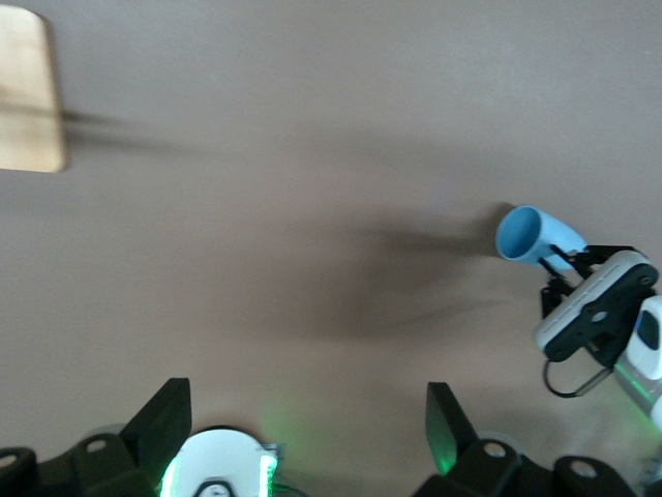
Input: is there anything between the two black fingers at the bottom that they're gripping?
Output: No, the black fingers are open and not gripping anything.
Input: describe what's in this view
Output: A robot arm on the right holds a light-blue cup over a plain grey-beige surface, with a pale wooden board at the top left and black gripper fingers and a white device with green lights along the bottom.
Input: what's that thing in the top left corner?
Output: a pale wooden board with rounded corners
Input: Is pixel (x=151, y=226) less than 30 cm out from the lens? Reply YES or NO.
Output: NO
